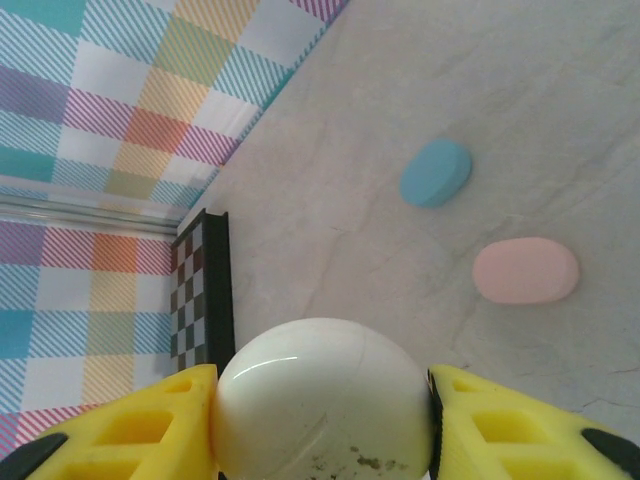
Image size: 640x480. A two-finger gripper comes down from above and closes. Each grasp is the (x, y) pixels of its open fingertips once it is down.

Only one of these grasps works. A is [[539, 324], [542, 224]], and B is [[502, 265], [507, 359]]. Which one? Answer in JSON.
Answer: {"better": "A", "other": "finger_hits_object"}

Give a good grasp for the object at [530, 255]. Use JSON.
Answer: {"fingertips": [[523, 227], [535, 322]]}

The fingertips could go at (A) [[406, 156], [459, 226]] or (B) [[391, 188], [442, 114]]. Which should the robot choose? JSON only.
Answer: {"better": "A", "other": "misses"}

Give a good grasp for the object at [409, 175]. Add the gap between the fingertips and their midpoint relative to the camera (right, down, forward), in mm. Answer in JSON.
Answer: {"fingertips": [[421, 145], [469, 209]], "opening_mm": 78, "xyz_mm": [104, -54, 319]}

